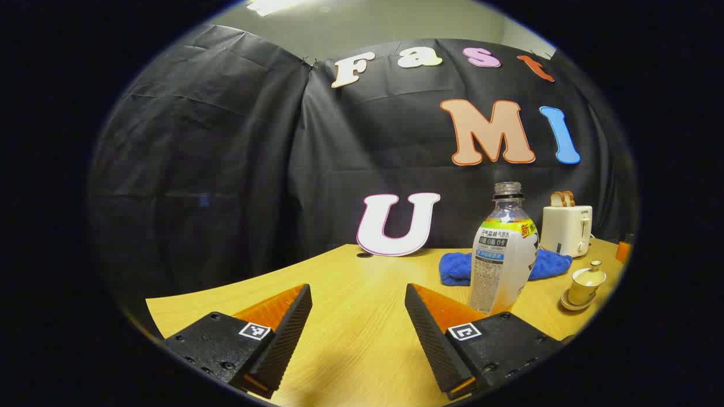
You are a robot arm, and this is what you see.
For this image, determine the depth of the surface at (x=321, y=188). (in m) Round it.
0.92
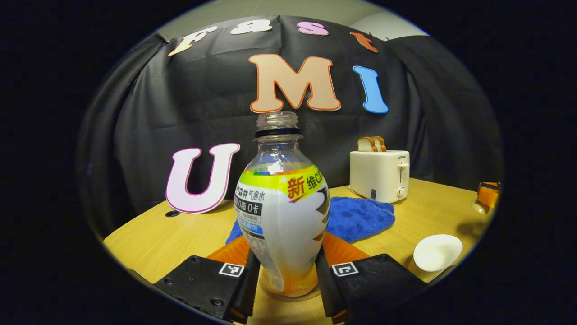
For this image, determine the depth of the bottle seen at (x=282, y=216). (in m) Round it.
0.07
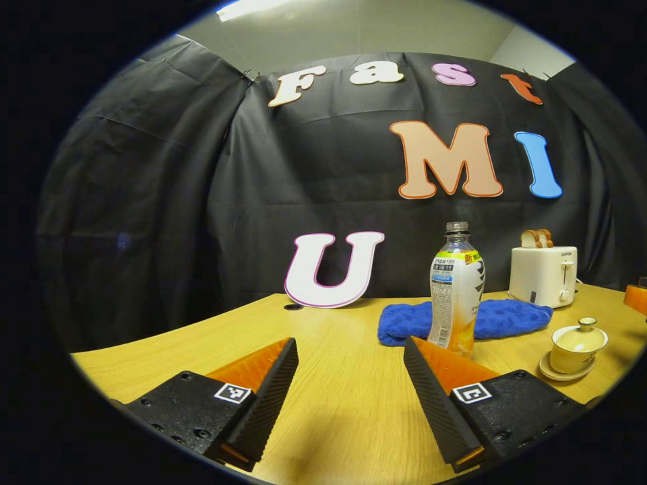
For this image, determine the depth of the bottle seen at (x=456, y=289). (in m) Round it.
0.20
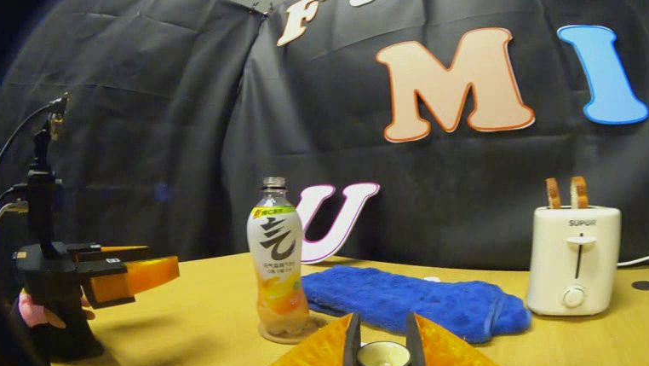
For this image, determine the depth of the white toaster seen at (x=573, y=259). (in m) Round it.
0.23
